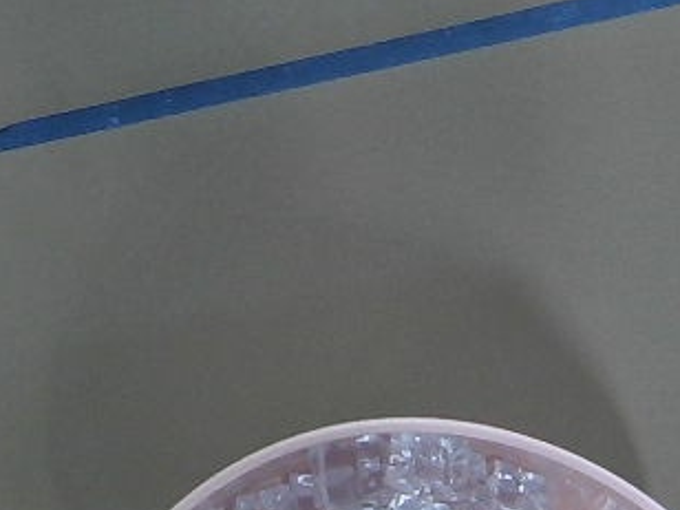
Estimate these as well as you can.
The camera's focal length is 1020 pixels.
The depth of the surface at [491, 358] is 15 in.
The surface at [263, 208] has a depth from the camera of 15 in.
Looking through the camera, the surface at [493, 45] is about 15 in away.
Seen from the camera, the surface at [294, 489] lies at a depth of 13 in.
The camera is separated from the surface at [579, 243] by 15 in.
